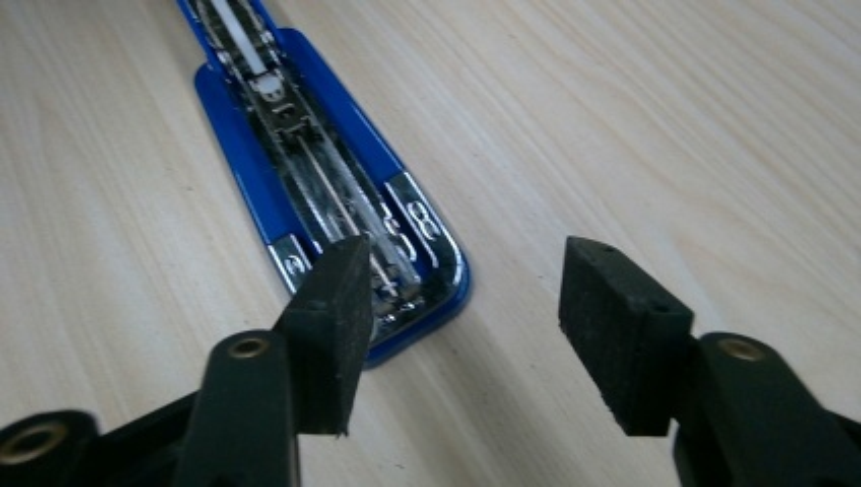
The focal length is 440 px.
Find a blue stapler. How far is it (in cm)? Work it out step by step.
Location: (329, 189)
Edges: (248, 204), (370, 123)
Span in pixels = √((370 − 248)² + (204 − 123)²) = 146 px
Actual span ≈ 5.2 cm
Distance = focal length × actual span ÷ span in pixels = 440 × 5.2 ÷ 146 = 15.7 cm
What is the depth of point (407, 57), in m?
0.19
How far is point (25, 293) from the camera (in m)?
0.15
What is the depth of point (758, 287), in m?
0.16
